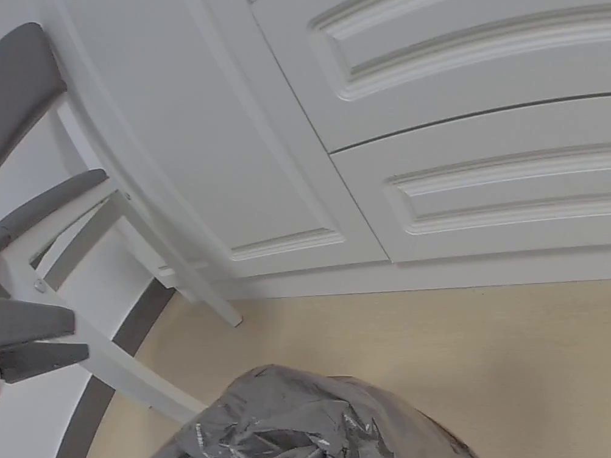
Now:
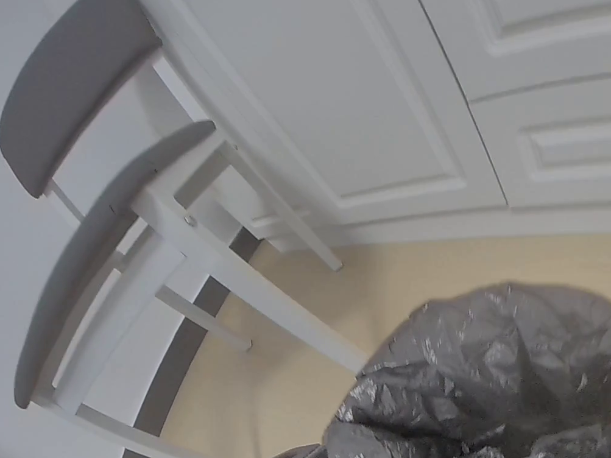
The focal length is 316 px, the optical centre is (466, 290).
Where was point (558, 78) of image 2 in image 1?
[416, 122]
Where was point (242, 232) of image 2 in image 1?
[153, 283]
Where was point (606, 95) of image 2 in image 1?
[470, 137]
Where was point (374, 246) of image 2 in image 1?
[274, 301]
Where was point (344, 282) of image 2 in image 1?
[242, 340]
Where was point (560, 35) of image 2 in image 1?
[411, 72]
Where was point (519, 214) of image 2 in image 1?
[405, 269]
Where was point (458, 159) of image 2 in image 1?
[331, 213]
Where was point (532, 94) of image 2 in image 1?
[392, 141]
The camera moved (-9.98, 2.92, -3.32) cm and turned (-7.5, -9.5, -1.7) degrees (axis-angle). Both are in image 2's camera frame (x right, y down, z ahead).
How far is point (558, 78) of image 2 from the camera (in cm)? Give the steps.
In image 1: (416, 122)
Lens distortion: too large to triangulate
Depth ≈ 30.3 cm
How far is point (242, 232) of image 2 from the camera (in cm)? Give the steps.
In image 1: (153, 283)
Lens distortion: too large to triangulate
Depth ≈ 98.7 cm
